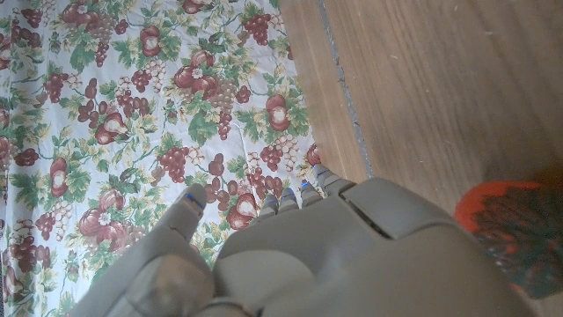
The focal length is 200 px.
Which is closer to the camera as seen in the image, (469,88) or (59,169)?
(469,88)

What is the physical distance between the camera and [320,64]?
0.34 meters

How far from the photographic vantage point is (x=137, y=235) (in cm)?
48.9

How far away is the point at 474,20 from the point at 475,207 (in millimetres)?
86

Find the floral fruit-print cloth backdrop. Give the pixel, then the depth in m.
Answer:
(132, 114), 0.539 m

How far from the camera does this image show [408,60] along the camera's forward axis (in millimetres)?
148

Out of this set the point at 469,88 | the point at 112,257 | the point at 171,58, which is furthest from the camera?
the point at 171,58

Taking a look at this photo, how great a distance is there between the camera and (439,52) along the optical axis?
0.12m

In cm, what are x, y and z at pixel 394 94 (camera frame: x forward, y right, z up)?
(17.2, 10.3, 5.5)

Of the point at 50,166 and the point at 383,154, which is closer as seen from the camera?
the point at 383,154

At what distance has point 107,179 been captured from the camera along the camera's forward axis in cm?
51.3

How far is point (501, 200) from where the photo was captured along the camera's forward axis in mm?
80

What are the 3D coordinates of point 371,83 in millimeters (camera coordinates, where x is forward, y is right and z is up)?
(203, 98, 76)

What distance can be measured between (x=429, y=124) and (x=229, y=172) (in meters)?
0.44

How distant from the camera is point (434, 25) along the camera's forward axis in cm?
12.2

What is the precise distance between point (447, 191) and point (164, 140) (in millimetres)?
577

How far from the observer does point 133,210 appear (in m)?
0.50

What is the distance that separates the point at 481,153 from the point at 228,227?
1.552ft
